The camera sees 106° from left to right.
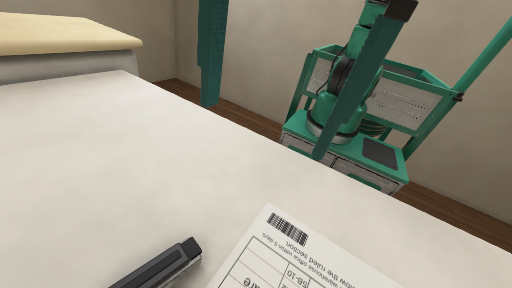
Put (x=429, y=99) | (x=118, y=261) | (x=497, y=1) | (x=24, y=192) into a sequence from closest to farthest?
(x=118, y=261), (x=24, y=192), (x=429, y=99), (x=497, y=1)

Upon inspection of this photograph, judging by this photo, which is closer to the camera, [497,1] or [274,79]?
[497,1]

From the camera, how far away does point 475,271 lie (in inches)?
15.52

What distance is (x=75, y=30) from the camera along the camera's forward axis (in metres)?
0.747

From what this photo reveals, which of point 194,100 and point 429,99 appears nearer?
point 429,99

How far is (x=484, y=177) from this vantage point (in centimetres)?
166.6

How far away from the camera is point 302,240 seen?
36.7 cm

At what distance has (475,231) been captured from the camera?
1559 mm

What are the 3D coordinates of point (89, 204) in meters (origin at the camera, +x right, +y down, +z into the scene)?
(-0.292, 0.106, 0.339)

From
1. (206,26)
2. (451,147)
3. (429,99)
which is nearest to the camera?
(206,26)

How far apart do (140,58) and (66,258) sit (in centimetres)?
256.2

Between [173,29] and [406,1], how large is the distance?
297.9 centimetres

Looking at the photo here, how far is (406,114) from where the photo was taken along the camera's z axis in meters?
0.662

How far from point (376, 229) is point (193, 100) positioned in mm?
2323

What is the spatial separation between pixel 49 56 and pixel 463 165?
2.768 meters

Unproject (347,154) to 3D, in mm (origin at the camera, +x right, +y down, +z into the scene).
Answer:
(281, 32, 594)

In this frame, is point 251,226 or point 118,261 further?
point 251,226

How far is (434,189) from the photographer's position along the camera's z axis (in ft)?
6.192

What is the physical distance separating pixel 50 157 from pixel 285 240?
0.506 m

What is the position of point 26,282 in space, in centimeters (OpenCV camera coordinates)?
(-28.9, 17.5, 24.4)

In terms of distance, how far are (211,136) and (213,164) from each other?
0.403 ft

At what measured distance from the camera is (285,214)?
407 millimetres

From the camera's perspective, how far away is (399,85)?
0.638m
